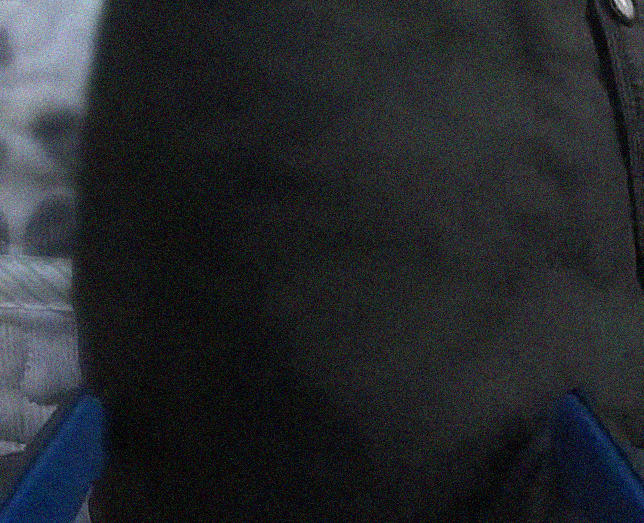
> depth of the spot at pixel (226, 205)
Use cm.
The spot at pixel (226, 205) sits about 12.2 centimeters away.
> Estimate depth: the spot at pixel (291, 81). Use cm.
It's roughly 12.4 centimeters from the lens.
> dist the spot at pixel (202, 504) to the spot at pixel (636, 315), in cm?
It comes to 13.1 centimeters.
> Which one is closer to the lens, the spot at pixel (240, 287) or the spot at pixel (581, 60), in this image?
That would be the spot at pixel (240, 287).
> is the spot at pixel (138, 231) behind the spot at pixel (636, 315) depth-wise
No.
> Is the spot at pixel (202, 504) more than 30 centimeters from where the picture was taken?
No.
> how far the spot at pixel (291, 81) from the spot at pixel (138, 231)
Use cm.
4.8 centimeters
